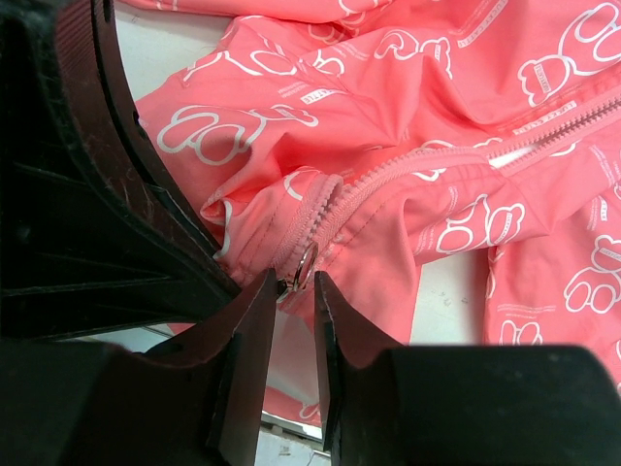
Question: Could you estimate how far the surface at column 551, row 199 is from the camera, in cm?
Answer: around 24.8 cm

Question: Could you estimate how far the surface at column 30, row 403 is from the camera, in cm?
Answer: around 3.0 cm

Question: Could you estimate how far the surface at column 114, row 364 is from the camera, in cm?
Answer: around 3.9 cm

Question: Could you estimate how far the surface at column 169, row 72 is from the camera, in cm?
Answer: around 27.4 cm

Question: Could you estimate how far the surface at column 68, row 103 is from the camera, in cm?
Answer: around 7.3 cm

